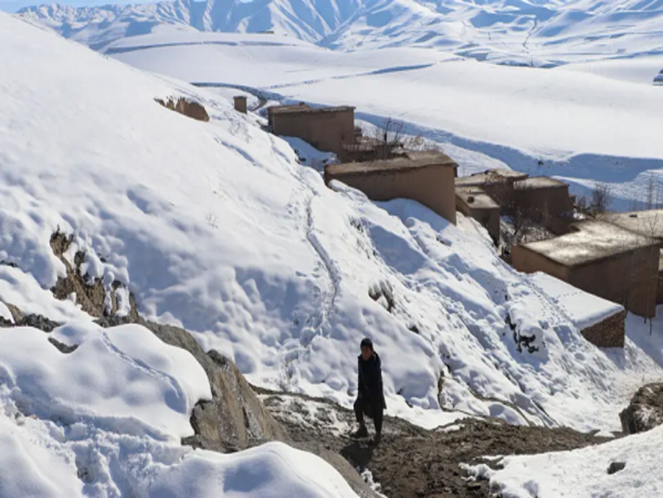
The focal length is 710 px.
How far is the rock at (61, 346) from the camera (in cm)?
471.5
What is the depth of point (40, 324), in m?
5.309
